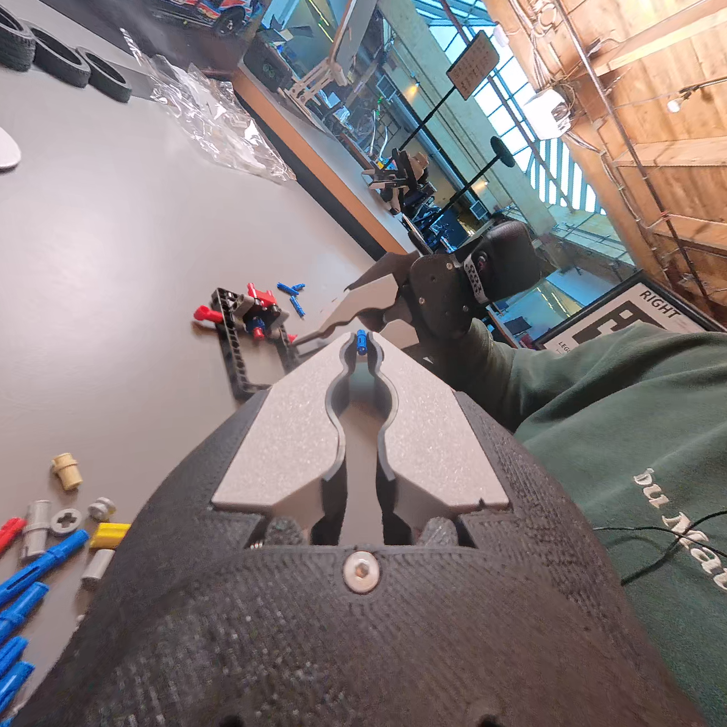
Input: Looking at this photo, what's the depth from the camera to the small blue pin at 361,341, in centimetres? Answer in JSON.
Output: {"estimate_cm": 13.1}
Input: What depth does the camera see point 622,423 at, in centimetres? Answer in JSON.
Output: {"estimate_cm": 29.8}
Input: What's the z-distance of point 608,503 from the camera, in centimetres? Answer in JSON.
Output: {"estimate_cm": 25.0}
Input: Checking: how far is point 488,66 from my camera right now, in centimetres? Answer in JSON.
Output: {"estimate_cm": 229.6}
